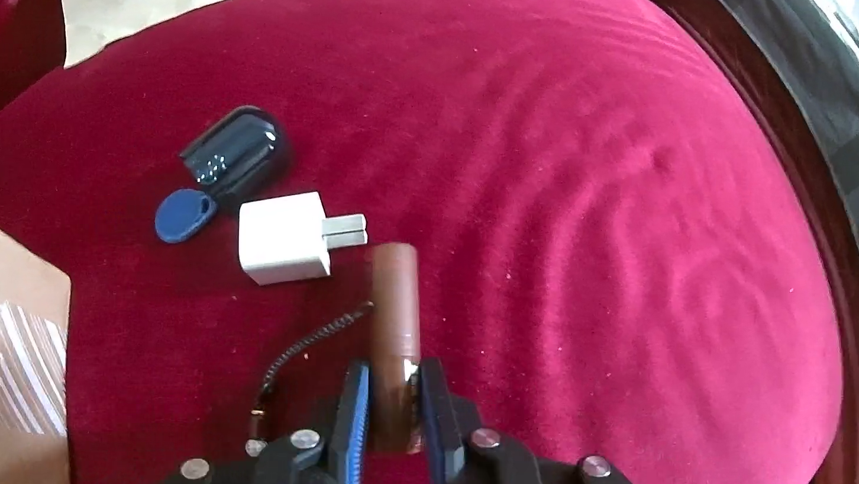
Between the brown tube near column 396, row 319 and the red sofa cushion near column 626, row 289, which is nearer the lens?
The brown tube is in front.
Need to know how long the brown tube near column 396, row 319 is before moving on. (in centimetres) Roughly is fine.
7 cm or so.
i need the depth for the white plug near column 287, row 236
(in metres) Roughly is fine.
It's about 0.12 m away.
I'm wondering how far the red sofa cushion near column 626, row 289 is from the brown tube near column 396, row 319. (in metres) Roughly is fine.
I'd say 0.11 m.
